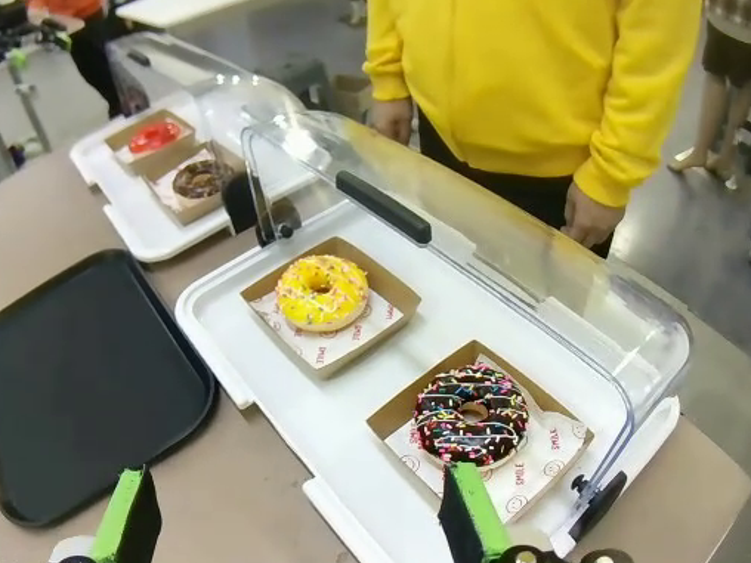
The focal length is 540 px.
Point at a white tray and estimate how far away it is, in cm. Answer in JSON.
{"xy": [377, 506], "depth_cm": 40.8}
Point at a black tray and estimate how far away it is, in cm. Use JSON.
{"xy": [90, 386], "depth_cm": 53.9}
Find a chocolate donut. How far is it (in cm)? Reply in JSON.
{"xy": [472, 415], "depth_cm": 41.8}
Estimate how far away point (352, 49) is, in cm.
238.0
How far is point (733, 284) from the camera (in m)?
1.336
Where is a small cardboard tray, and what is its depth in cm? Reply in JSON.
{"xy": [324, 353], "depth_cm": 51.5}
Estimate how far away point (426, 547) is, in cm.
37.8
